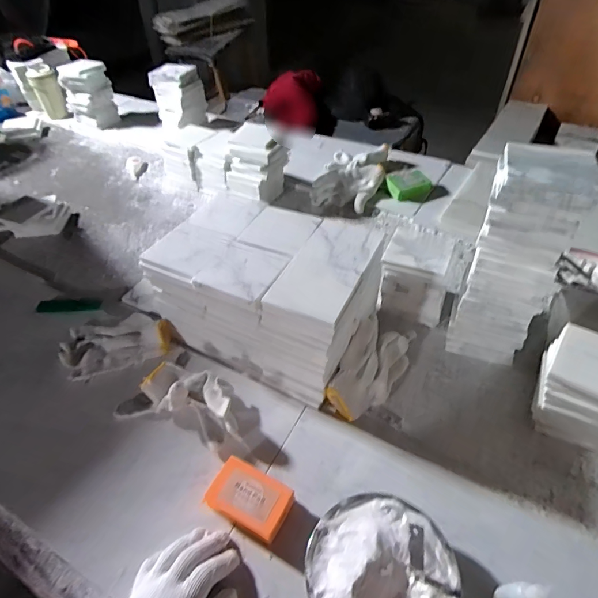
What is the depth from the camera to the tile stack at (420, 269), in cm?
70.8
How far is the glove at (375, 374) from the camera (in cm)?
62.9
